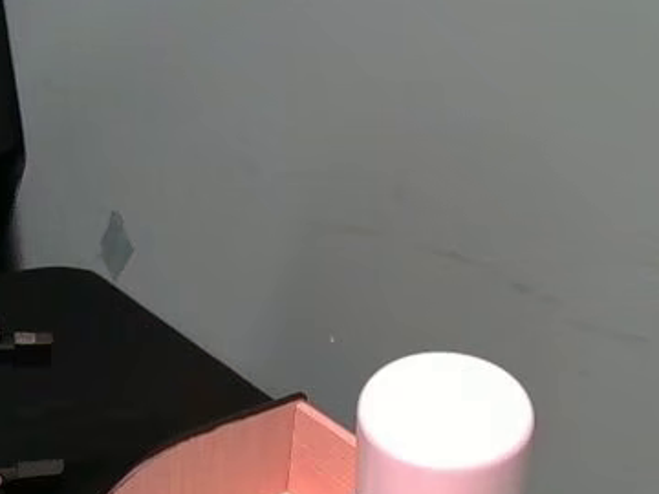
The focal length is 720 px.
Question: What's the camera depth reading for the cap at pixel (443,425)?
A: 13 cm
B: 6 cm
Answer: A: 13 cm

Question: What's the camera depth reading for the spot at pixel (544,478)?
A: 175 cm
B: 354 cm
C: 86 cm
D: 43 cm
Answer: D: 43 cm

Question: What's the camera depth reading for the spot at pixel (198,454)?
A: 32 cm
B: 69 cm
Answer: A: 32 cm

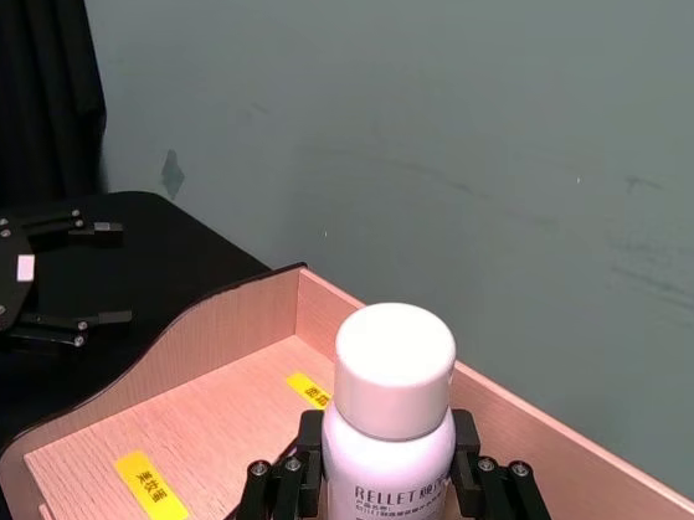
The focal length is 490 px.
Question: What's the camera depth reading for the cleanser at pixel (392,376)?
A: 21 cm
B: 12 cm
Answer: B: 12 cm

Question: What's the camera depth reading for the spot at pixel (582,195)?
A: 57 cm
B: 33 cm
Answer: B: 33 cm

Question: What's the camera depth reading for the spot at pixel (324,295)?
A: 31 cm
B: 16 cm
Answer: A: 31 cm

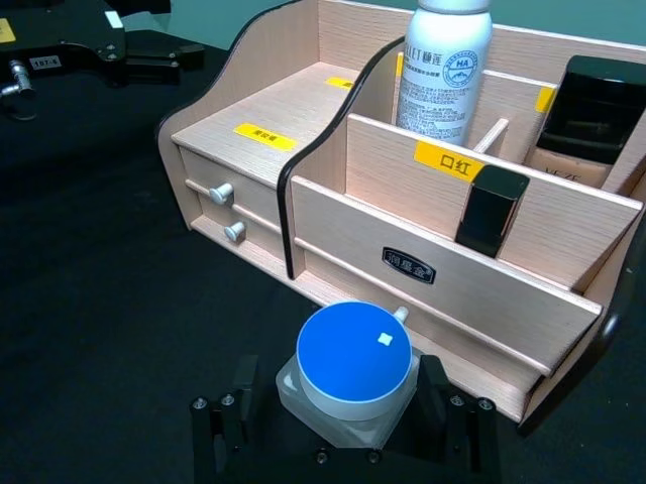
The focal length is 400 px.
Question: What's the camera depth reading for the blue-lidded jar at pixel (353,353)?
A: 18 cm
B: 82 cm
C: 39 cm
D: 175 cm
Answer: A: 18 cm

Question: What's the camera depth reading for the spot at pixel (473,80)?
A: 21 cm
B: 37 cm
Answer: A: 21 cm

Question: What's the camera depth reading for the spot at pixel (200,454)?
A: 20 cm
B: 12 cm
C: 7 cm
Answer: B: 12 cm

